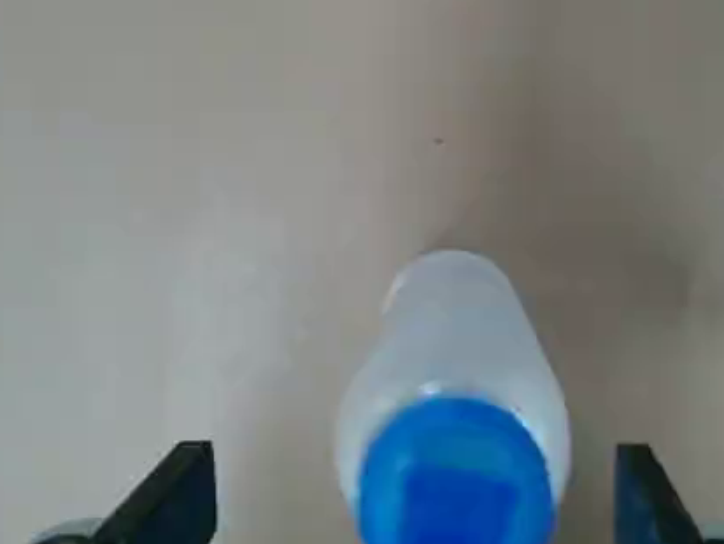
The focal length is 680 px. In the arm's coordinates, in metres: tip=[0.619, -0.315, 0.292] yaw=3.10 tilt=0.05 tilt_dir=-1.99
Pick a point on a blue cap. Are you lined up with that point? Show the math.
Blue cap: at (453, 506)
Going straight down, the gripper lands at: (422, 428)
Error right in the picture ≈ 0.007 m
Error up in the picture ≈ -0.012 m
Picture right, in the arm's axes = (cos(yaw), sin(yaw)) = (cos(3.10), sin(3.10)) = (-0.999, 0.042)
Picture up, in the arm's axes = (-sin(yaw), cos(yaw)) = (-0.042, -0.999)
Move = error right × picture right + error up × picture up = 0.007 × (-0.999, 0.042) + (-0.012) × (-0.042, -0.999) = (-0.006, 0.012) m
Target = tip + move = (0.619, -0.315) + (-0.006, 0.012) = (0.613, -0.303) m
Distance to move = √((-0.006)² + 0.012²) = 0.013 m
Lined up (within 0.02 m)? 0.013 < 0.02, so yes
